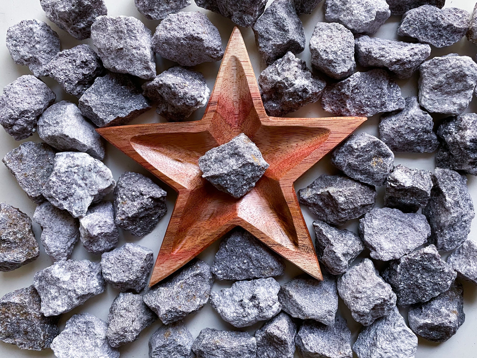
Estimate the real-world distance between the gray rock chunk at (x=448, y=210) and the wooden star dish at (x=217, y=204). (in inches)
about 4.9 in
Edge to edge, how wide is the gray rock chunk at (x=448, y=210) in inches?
about 1.1 in
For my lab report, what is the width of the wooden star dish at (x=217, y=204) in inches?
about 5.5 in
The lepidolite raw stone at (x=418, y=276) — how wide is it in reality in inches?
about 1.3 in
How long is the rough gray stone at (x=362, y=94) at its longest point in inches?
about 1.7 in
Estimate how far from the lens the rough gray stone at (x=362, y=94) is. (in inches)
about 8.1 in
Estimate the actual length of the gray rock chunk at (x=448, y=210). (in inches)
about 1.7 in
